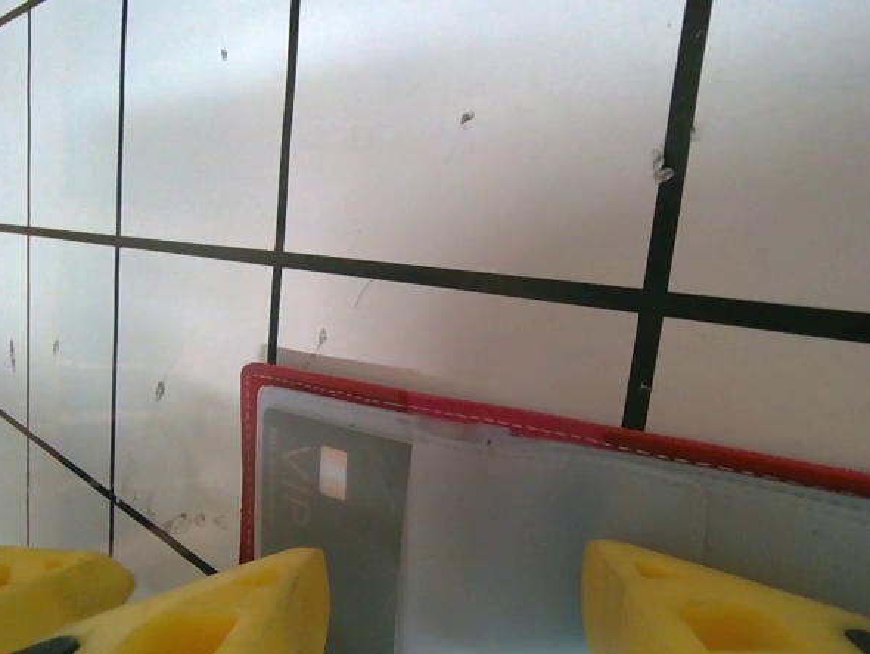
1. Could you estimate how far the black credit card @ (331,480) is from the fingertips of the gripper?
I estimate 5 centimeters.
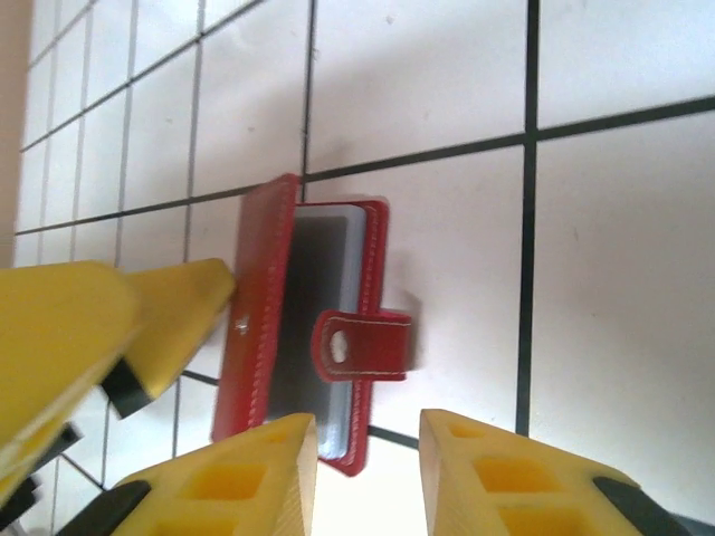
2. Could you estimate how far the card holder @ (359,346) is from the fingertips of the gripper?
I estimate 5 centimeters.
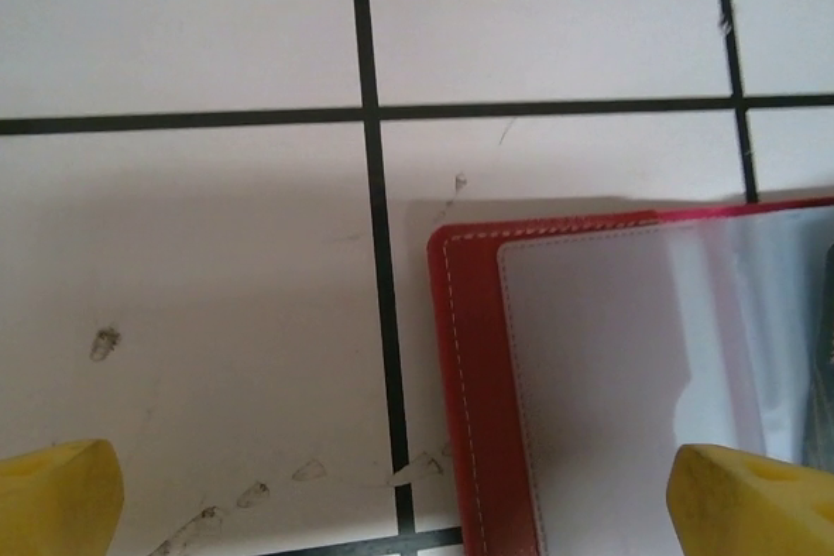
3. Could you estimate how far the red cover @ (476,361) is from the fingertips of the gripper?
I estimate 4 centimeters.
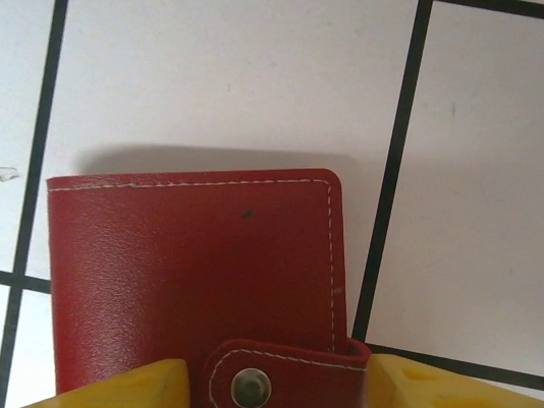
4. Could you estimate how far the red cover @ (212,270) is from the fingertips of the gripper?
I estimate 3 centimeters.
